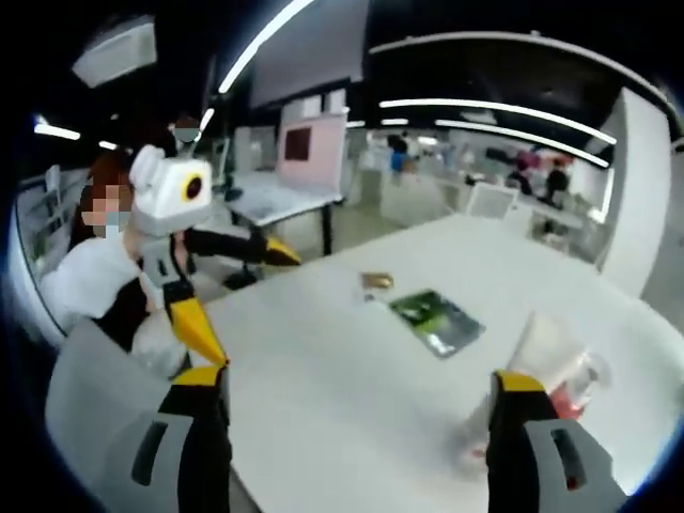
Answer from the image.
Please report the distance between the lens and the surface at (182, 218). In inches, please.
6.2 inches
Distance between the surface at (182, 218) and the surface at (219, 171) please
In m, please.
1.161 metres
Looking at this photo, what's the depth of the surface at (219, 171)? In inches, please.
40.0 inches
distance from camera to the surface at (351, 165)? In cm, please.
344.1 centimetres
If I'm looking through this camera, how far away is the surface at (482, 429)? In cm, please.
19.4 centimetres
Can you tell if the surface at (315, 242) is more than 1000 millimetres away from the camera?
yes
